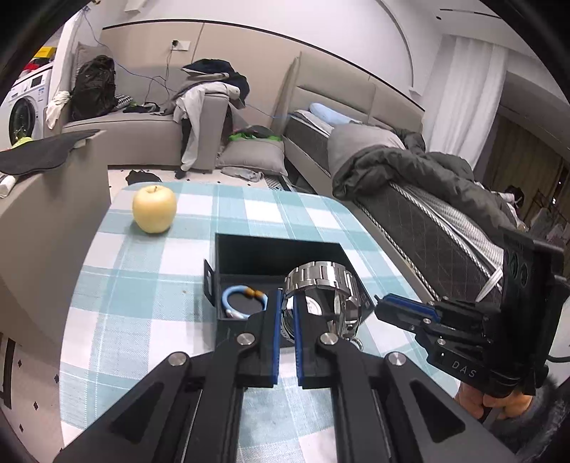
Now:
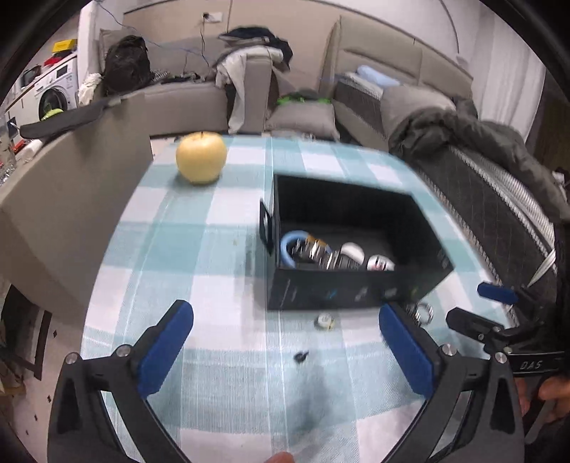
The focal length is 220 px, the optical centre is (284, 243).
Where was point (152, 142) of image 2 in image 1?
[110, 174]
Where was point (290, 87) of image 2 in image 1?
[244, 123]
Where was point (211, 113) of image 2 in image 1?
[167, 147]
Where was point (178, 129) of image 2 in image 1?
[134, 161]
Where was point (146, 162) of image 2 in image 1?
[105, 203]
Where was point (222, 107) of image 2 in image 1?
[177, 142]
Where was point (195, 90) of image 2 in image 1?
[153, 123]
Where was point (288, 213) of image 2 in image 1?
[228, 266]
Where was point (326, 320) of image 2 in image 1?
hidden
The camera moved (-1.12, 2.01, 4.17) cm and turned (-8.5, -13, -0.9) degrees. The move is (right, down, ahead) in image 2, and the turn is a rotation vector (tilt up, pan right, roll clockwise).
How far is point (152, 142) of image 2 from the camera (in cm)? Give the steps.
Match in image 1: (110, 174)
Lens distortion: too large to triangulate
Depth by eye ≈ 110.4 cm
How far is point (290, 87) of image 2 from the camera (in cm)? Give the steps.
Match in image 1: (244, 123)
Lens distortion: too large to triangulate
Depth by eye ≈ 150.6 cm
